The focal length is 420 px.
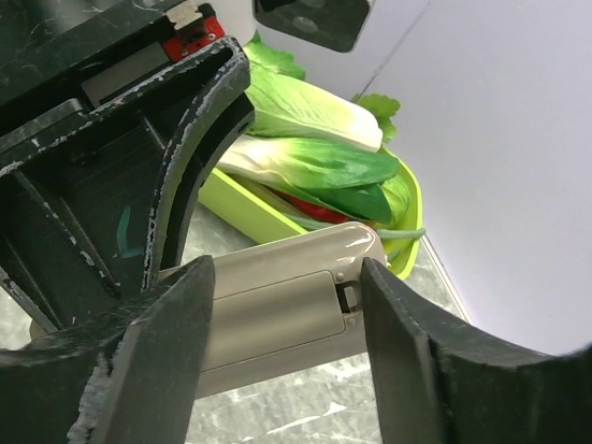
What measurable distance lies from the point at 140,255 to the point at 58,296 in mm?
29

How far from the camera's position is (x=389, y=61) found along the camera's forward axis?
0.81 meters

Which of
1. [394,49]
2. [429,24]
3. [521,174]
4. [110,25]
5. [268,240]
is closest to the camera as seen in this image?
[110,25]

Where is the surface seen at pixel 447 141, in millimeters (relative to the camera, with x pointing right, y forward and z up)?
(257, 710, 137)

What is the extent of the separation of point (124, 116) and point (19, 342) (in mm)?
300

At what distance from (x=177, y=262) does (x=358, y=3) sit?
11.6 centimetres

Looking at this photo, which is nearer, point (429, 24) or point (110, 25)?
point (110, 25)

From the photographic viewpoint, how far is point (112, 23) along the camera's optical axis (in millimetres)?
124

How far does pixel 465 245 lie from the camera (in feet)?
2.25

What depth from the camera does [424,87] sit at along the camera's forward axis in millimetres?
747

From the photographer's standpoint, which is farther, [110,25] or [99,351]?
[110,25]

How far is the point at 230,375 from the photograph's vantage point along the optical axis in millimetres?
145

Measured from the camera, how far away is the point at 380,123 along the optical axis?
2.056 feet

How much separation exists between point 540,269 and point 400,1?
490 mm

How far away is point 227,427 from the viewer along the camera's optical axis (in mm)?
382

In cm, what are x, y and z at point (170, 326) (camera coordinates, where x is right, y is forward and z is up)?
(-3.0, 10.0, -2.5)

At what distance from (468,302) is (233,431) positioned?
451 millimetres

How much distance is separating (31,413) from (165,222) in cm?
9.1

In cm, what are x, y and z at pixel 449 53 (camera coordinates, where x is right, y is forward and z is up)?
(26.0, 70.3, 28.5)

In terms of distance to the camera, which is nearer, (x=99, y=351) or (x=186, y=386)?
(x=99, y=351)

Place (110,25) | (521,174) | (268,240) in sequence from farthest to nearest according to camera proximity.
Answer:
(521,174) → (268,240) → (110,25)

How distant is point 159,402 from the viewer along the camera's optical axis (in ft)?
0.31

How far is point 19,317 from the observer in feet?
1.15
